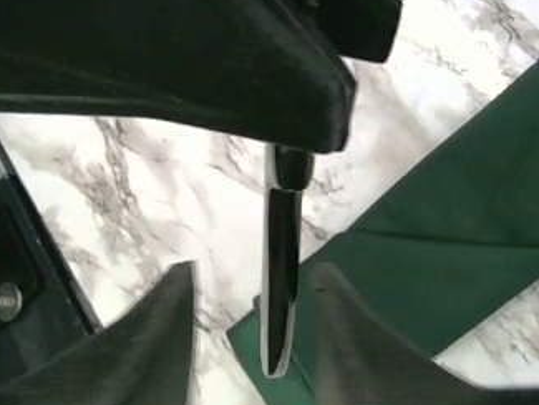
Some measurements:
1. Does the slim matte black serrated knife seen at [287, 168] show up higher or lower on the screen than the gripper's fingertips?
higher
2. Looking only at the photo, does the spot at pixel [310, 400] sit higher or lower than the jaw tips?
lower
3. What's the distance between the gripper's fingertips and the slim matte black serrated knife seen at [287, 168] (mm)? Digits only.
46
